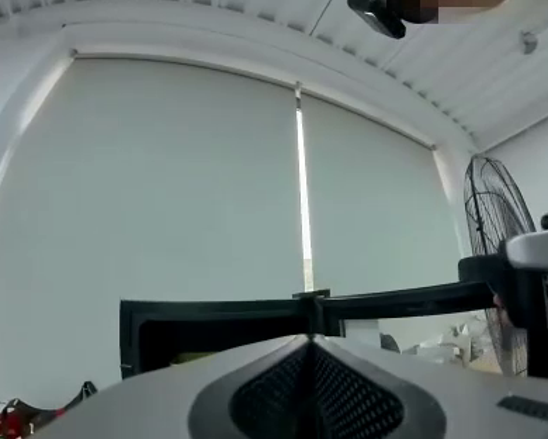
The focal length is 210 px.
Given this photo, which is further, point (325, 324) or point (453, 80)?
point (453, 80)

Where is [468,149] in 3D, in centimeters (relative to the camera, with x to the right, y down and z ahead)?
(245.9, -96.0, 201.3)

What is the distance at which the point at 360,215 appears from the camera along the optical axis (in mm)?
1301

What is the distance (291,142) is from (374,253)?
0.89m

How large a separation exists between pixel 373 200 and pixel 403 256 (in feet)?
1.53

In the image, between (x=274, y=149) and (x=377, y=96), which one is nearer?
(x=274, y=149)

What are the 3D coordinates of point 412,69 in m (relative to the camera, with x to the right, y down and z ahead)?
(1.192, -1.391, 1.463)

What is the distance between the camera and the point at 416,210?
1.53 meters

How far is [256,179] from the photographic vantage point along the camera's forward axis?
1159 millimetres

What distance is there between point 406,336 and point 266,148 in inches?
60.22

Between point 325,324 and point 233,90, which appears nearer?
point 325,324

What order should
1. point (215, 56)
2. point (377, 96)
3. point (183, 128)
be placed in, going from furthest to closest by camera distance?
point (377, 96)
point (215, 56)
point (183, 128)

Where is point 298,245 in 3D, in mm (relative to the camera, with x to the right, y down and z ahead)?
(129, 138, 1109)

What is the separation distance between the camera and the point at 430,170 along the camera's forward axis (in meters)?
1.81

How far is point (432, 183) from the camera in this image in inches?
68.90

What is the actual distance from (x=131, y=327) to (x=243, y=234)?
0.76m

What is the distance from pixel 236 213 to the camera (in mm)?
1067

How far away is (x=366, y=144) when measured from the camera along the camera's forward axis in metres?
1.55

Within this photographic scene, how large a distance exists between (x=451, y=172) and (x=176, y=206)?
249.0cm

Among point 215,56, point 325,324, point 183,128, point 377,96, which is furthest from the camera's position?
point 377,96

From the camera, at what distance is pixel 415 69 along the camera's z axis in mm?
1455

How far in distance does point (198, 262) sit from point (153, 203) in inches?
13.89

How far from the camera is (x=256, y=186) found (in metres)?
1.15
